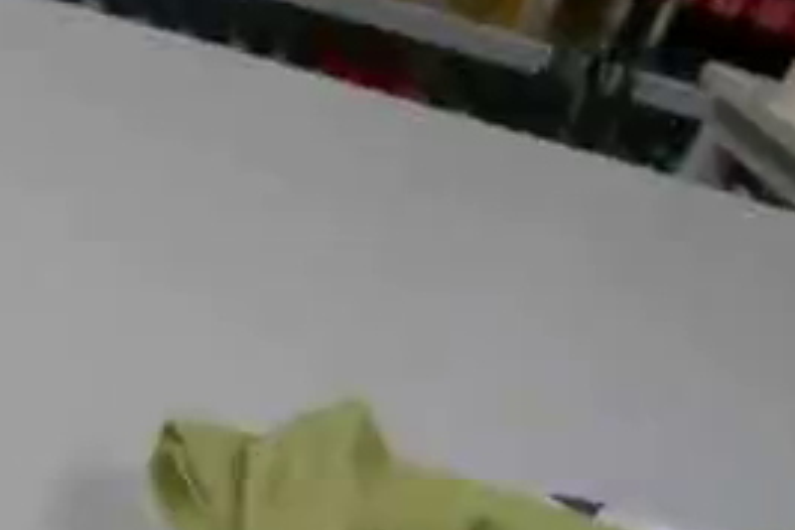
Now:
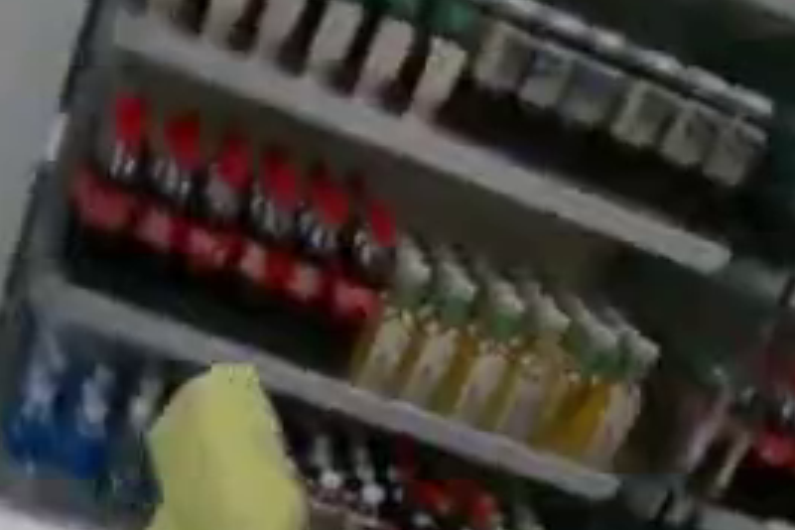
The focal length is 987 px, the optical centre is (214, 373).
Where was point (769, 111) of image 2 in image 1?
out of view
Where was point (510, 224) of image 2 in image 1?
out of view
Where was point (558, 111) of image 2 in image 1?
out of view
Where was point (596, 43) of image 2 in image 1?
out of view
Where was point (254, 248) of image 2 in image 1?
out of view
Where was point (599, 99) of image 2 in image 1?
out of view
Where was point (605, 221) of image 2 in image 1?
out of view
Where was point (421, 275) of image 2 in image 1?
out of view
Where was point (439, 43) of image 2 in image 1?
out of view
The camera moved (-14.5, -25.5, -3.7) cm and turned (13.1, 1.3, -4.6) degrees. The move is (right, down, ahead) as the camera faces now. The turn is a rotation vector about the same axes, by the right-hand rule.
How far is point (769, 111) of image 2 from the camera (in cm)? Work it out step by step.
Match in image 1: out of view, so can't triangulate
Depth ~ 135.2 cm
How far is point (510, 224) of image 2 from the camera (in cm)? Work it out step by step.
Match in image 1: out of view, so can't triangulate
Depth ~ 164.7 cm
